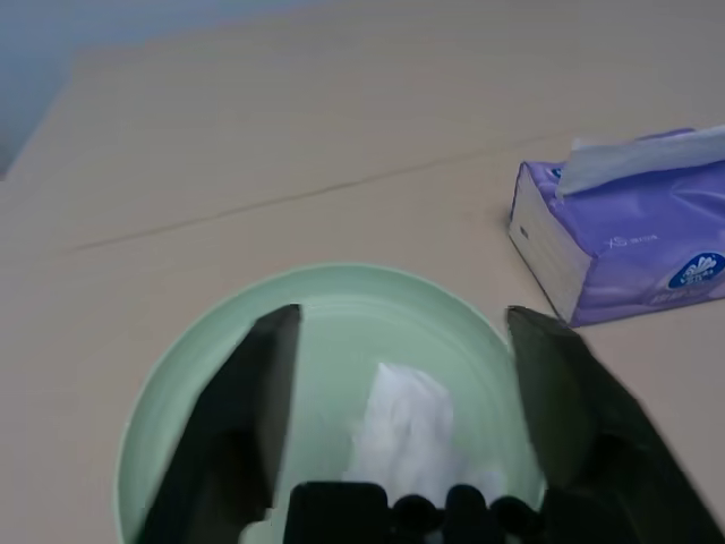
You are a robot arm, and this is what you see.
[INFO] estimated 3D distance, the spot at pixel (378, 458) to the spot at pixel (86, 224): 353 mm
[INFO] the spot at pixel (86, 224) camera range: 398 mm
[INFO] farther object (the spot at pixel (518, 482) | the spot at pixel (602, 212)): the spot at pixel (602, 212)
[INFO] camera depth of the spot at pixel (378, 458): 188 mm
